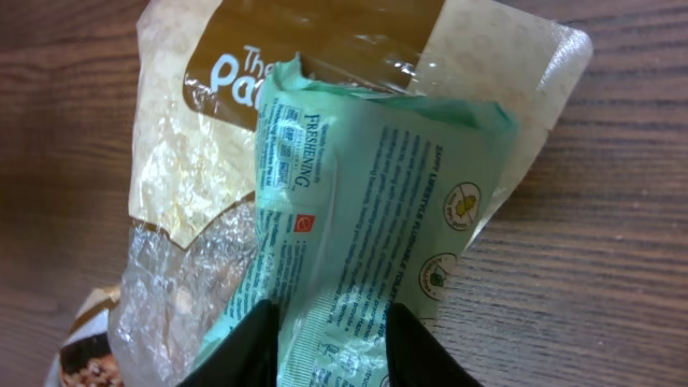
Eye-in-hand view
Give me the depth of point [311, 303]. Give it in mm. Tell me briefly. Roughly 93 mm.
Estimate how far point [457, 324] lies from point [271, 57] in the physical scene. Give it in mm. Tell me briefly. About 118 mm apart.
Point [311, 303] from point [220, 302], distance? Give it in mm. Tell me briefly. Looks like 52 mm.
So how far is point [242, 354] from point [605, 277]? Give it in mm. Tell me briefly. Roughly 114 mm.
